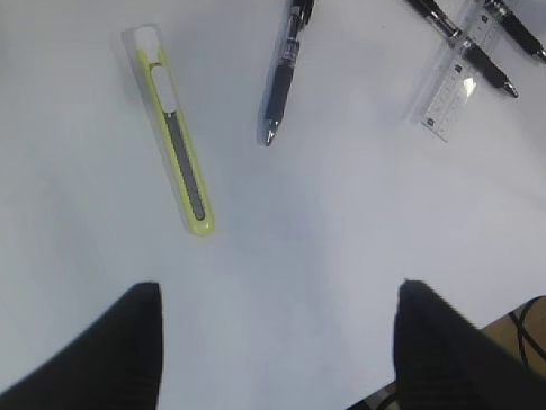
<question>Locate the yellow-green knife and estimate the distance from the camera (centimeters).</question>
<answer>(173, 143), 33 centimetres</answer>
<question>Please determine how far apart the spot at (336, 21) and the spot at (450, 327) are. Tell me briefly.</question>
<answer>32 centimetres or so.</answer>
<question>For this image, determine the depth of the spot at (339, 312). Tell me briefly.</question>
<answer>Close to 37 centimetres.</answer>
